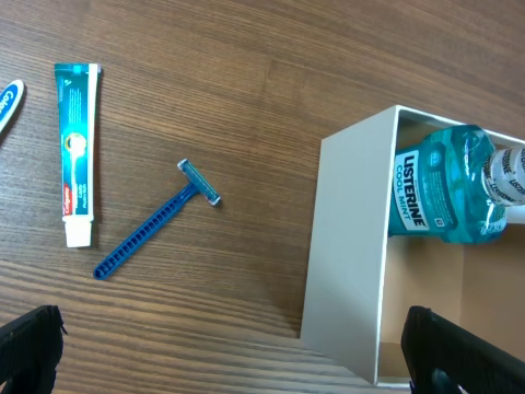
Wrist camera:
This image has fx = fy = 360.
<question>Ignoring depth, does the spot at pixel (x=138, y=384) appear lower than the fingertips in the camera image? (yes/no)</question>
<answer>Yes.</answer>
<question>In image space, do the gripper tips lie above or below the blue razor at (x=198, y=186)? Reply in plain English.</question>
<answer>The gripper tips appear below the blue razor at (x=198, y=186) in the picture.</answer>
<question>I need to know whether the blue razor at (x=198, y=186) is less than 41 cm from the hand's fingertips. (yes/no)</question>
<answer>Yes.</answer>
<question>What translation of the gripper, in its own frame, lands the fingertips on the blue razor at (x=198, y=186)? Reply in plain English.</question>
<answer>In the end effector's own frame, reaching the blue razor at (x=198, y=186) takes a move of 2.9 cm left, 4.6 cm down and 19.2 cm forward.</answer>
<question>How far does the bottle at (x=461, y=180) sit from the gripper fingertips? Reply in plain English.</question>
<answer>The gap from the gripper tips to the bottle at (x=461, y=180) is around 19.0 cm.</answer>
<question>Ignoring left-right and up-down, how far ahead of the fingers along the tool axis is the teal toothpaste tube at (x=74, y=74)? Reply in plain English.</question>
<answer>The approach-axis offset between the TCP and the teal toothpaste tube at (x=74, y=74) is 21.7 cm.</answer>
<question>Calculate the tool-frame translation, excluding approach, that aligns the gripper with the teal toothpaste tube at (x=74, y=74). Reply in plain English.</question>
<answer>The alignment correction needed for the teal toothpaste tube at (x=74, y=74) in the gripper's own frame is 12.4 cm left and 3.7 cm up.</answer>
